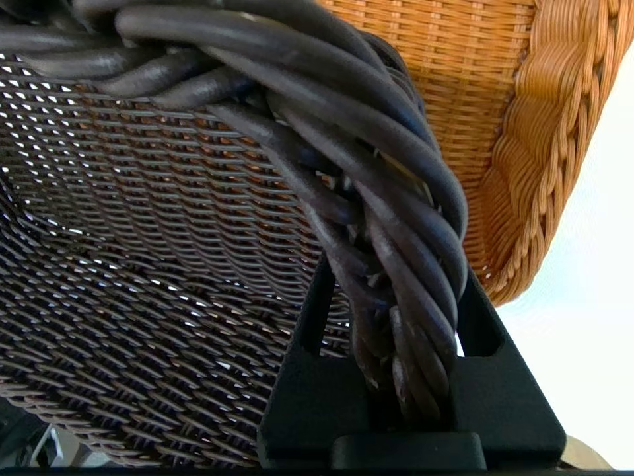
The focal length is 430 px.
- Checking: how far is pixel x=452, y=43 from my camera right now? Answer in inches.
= 10.4
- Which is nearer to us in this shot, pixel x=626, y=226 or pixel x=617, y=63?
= pixel x=617, y=63
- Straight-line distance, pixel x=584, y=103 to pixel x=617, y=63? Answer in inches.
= 0.7
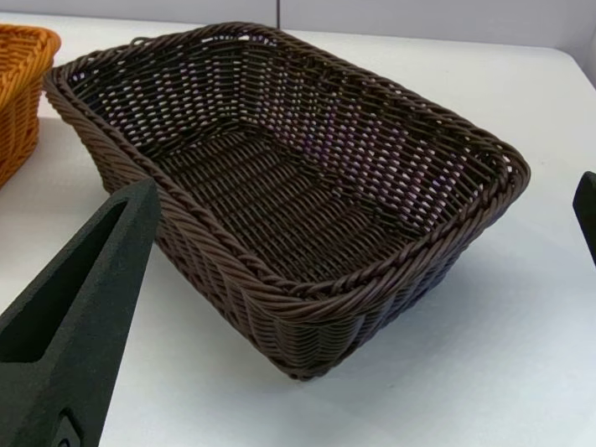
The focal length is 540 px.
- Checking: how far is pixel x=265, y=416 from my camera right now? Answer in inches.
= 10.7
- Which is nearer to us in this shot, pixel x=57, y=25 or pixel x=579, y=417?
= pixel x=579, y=417
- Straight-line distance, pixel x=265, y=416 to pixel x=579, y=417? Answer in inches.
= 6.3
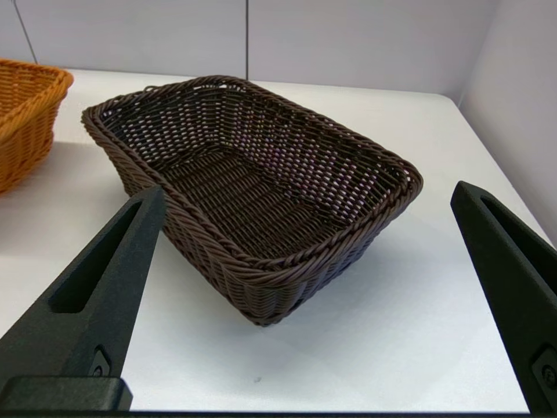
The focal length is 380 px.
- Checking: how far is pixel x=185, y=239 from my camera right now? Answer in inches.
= 11.7
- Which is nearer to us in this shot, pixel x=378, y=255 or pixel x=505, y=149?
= pixel x=378, y=255
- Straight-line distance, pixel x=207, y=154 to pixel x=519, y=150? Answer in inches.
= 17.0
